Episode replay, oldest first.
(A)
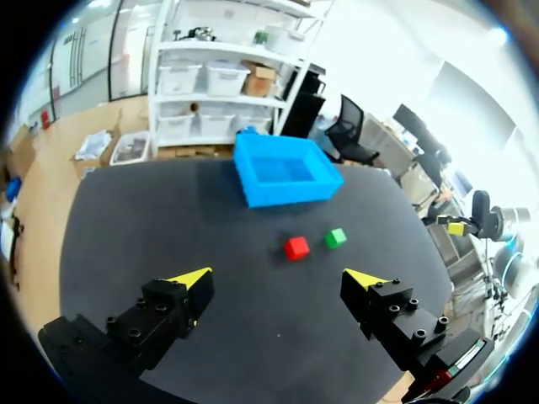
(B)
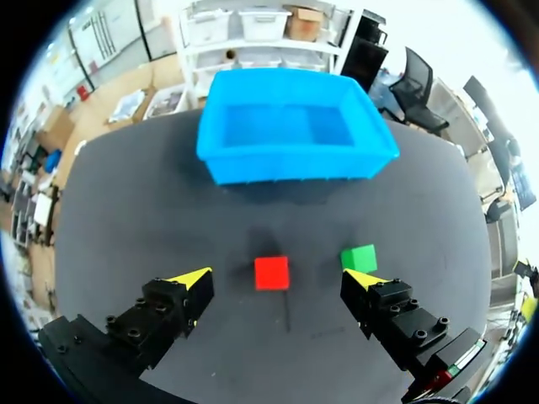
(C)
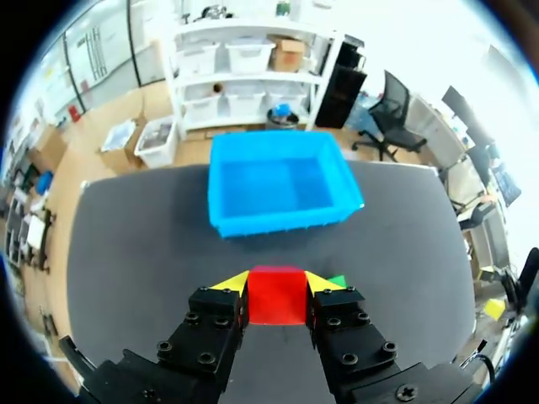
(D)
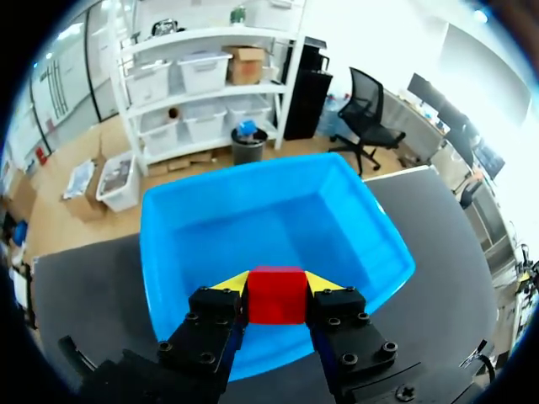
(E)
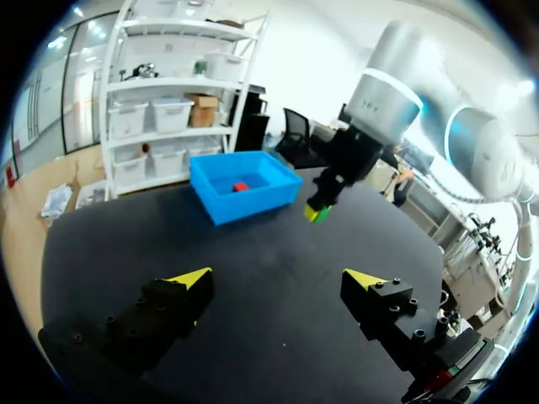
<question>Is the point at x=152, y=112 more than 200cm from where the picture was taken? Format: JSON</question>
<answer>{"answer": false}</answer>
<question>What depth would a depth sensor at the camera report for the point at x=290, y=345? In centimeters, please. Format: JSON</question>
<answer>{"answer_cm": 19.1}</answer>
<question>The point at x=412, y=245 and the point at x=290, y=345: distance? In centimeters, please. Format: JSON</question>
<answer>{"answer_cm": 56.0}</answer>
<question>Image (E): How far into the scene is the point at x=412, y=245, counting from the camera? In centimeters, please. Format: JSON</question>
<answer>{"answer_cm": 49.5}</answer>
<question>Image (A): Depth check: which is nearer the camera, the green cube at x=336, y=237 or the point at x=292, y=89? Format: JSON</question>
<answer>{"answer": "green cube at x=336, y=237"}</answer>
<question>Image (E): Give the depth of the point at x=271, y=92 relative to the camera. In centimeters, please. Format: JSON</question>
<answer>{"answer_cm": 191.3}</answer>
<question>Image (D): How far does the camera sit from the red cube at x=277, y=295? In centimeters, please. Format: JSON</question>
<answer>{"answer_cm": 9.2}</answer>
